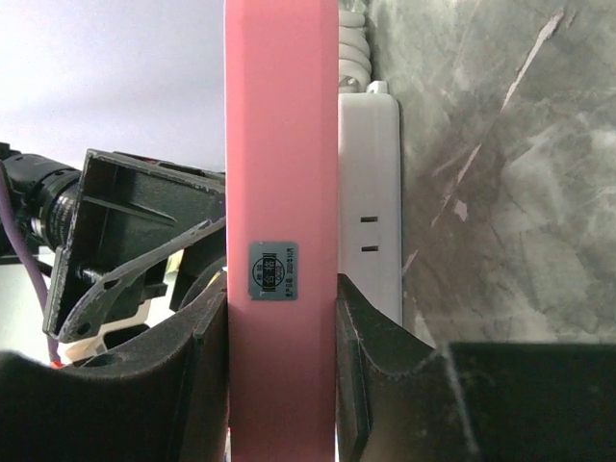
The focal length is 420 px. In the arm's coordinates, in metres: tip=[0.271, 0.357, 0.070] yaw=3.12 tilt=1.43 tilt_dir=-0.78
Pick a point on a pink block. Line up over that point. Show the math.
Pink block: at (281, 33)
Going straight down, the gripper lands at: (437, 274)
Offset right in the image ≈ 0.034 m, ignoring height (the point only appears left of the landing spot because of the viewpoint)
Offset up in the image ≈ 0.073 m
Image right, in the arm's axes = (cos(yaw), sin(yaw)) = (cos(3.12), sin(3.12)) = (-1.000, 0.022)
Image up, in the arm's axes = (-sin(yaw), cos(yaw)) = (-0.022, -1.000)
Move = offset right × image right + offset up × image up = 0.034 × (-1.000, 0.022) + 0.073 × (-0.022, -1.000) = (-0.036, -0.072) m
Target = tip + move = (0.271, 0.357) + (-0.036, -0.072) = (0.235, 0.285) m
Distance to move = √((-0.036)² + (-0.072)²) = 0.080 m
Lined up to begin with (within 0.02 m)? 0.080 ≥ 0.02, so no
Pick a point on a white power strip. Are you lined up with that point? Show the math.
White power strip: at (367, 110)
Going straight down, the gripper lands at: (437, 274)
Offset right in the image ≈ -0.032 m
Offset up in the image ≈ 0.065 m
Image right, in the arm's axes = (cos(yaw), sin(yaw)) = (cos(3.12), sin(3.12)) = (-1.000, 0.022)
Image up, in the arm's axes = (-sin(yaw), cos(yaw)) = (-0.022, -1.000)
Move = offset right × image right + offset up × image up = -0.032 × (-1.000, 0.022) + 0.065 × (-0.022, -1.000) = (0.031, -0.066) m
Target = tip + move = (0.271, 0.357) + (0.031, -0.066) = (0.302, 0.291) m
Distance to move = √(0.031² + (-0.066)²) = 0.073 m
Lined up (within 0.02 m)? 0.073 ≥ 0.02, so no
